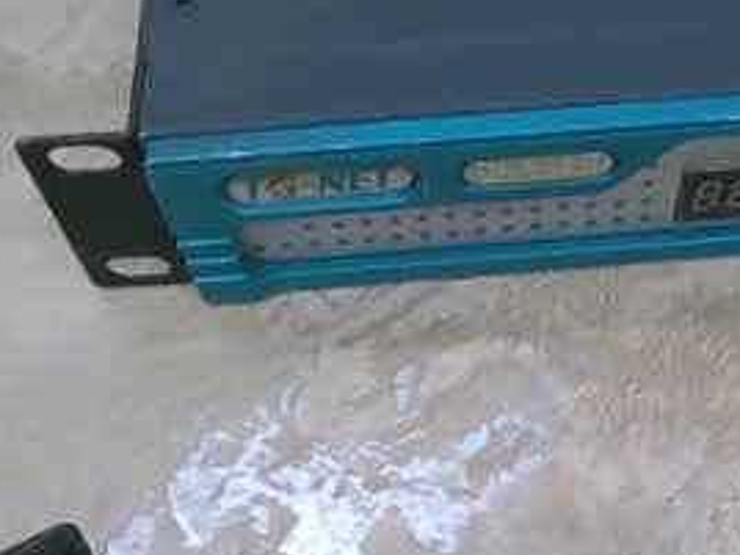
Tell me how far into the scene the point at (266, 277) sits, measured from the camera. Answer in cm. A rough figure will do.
22 cm
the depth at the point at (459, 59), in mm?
200 mm
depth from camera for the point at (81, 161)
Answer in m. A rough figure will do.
0.21 m
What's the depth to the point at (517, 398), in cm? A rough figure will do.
21 cm
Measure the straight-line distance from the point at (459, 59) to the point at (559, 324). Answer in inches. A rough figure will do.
2 in
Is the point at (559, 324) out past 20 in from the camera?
no
